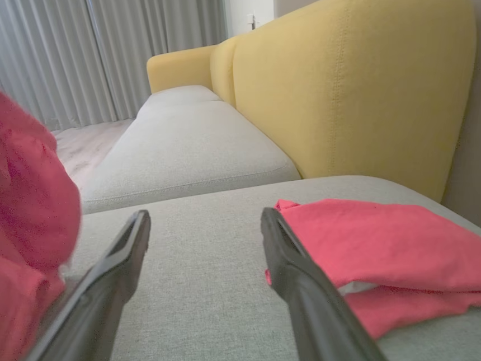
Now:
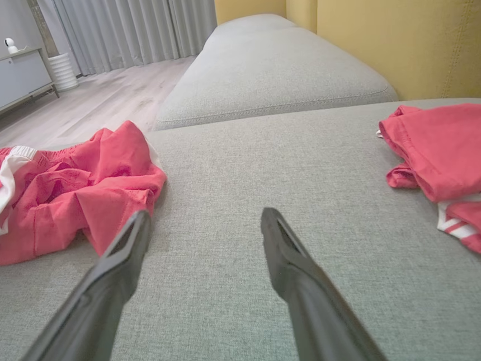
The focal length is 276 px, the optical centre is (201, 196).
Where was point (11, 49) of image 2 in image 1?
out of view
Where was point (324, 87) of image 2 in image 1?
[234, 165]
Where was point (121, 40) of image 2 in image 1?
[57, 103]
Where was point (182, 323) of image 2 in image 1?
out of view
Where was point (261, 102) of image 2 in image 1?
[180, 180]
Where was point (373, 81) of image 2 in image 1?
[275, 158]
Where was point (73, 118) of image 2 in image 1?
hidden
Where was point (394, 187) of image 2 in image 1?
[271, 284]
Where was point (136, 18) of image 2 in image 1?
[73, 84]
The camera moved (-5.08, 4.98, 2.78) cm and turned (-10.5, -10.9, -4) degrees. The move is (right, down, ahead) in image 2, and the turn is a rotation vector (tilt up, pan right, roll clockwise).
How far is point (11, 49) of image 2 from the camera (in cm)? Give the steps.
Match in image 1: out of view, so can't triangulate
Depth by eye ≈ 247.7 cm
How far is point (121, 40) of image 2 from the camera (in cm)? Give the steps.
Match in image 1: (57, 103)
Lens distortion: small
Without the rotation = (57, 103) rotated by (10.5, 10.9, 4) degrees = (118, 44)
Parallax in y = 44 - 40 = 4 px, too small to triangulate
Depth by eye ≈ 345.8 cm
